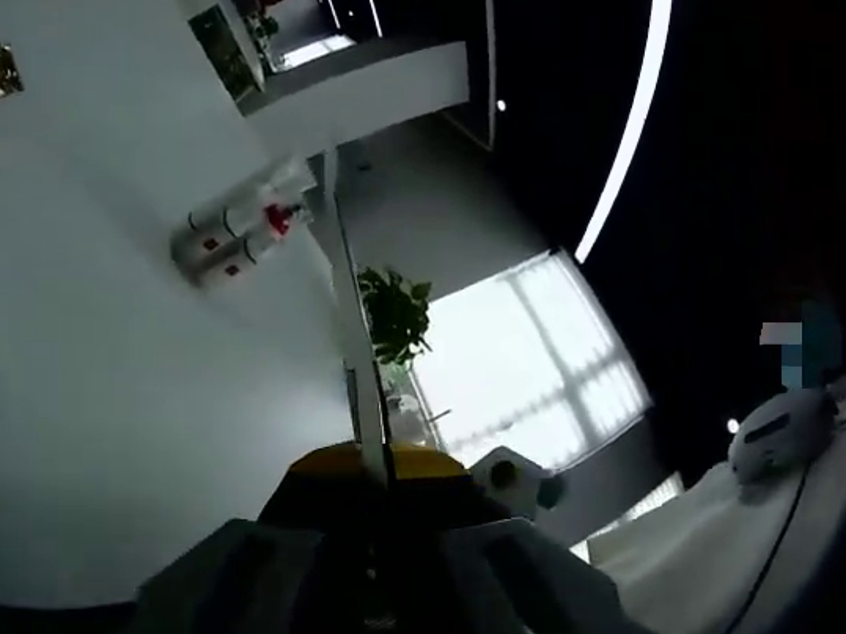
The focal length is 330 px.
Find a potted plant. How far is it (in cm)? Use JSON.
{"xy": [397, 302], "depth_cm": 121.0}
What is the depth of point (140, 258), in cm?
26.3
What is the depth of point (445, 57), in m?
2.350
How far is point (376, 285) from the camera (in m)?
1.250
